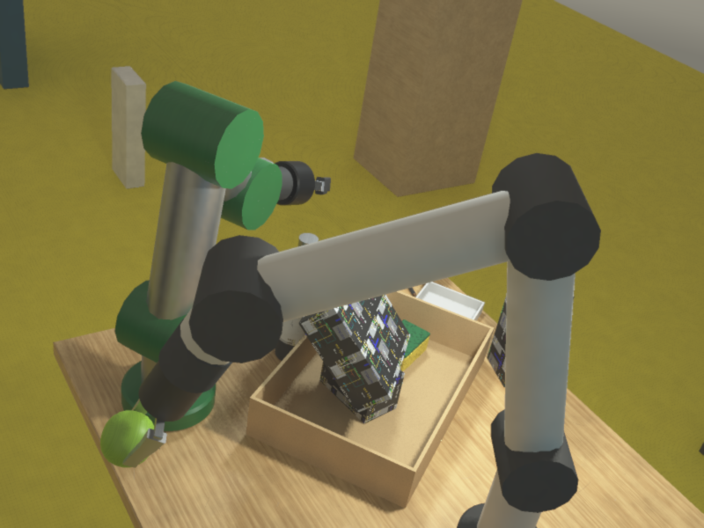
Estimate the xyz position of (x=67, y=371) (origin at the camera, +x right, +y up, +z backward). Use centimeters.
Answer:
(-44.3, -16.8, -131.1)

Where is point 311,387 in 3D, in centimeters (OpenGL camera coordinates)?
(-6.5, -19.9, -135.7)

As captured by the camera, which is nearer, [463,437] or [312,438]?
[312,438]

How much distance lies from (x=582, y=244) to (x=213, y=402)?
67.8 centimetres

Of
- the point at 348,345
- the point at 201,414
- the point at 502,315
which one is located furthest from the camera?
the point at 502,315

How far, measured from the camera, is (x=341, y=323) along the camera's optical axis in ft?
3.81

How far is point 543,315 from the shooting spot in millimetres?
874

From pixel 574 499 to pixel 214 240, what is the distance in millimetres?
649

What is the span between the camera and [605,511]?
1.24 meters

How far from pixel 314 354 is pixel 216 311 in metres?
0.62

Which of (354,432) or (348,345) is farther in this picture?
(354,432)

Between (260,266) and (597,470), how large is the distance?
2.405 ft

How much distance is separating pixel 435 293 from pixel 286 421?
522 mm

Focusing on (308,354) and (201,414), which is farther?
(308,354)

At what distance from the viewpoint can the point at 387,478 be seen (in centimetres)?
117.2

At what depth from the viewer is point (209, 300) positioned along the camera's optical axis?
80.5 centimetres

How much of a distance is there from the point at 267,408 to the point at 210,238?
26.3cm

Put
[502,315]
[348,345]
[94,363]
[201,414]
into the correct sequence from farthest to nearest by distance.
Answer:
1. [502,315]
2. [94,363]
3. [201,414]
4. [348,345]

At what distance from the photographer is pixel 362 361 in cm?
117.8

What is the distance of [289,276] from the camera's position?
0.83m

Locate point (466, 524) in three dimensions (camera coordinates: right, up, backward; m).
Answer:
(0.155, -0.350, -1.134)

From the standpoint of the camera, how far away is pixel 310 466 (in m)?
1.22

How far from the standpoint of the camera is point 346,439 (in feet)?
3.85
